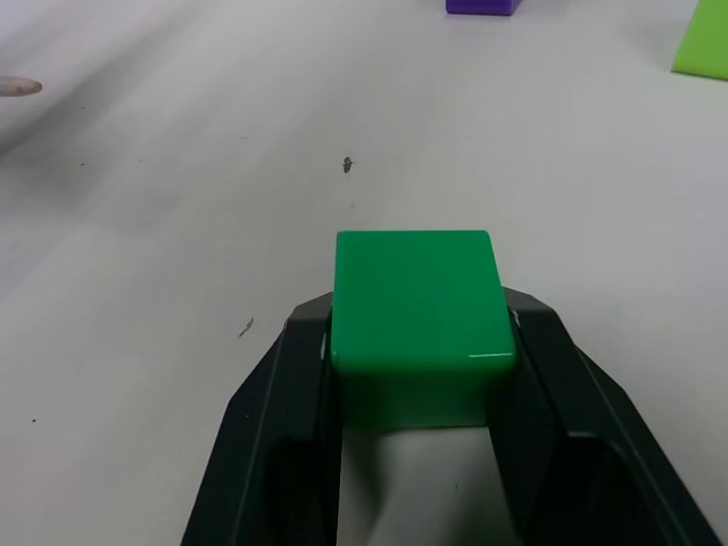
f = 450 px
If I'm looking through this camera, how far away is the surface at [14, 159]?
Answer:
~0.189 m
Is the dark green block located at [416, 304] less than 0.035 m away from where the picture was taken? (Y/N)
Answer:
N
Using depth, how far is the surface at [361, 208] from the dark green block located at [416, 304]?
Answer:
~0.065 m
Can you tell how far the surface at [288, 196] is from the camera?
Answer:
~0.142 m
What's the depth of the surface at [361, 208] in this frame?
Answer:
~0.133 m
What's the range from the camera to the surface at [512, 513]?
Answer:
~0.070 m
